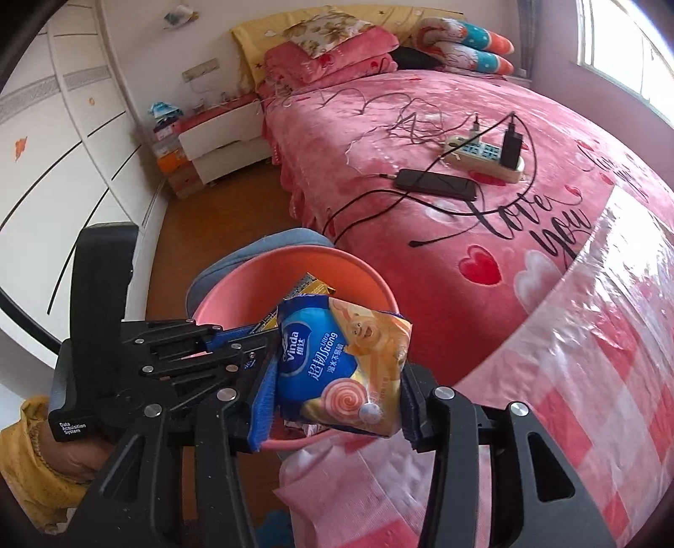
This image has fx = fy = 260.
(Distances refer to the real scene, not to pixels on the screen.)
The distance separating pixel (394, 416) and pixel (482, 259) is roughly 25.0 cm.
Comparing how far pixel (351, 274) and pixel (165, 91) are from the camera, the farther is pixel (165, 91).
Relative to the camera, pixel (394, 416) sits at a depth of 8.0 cm.
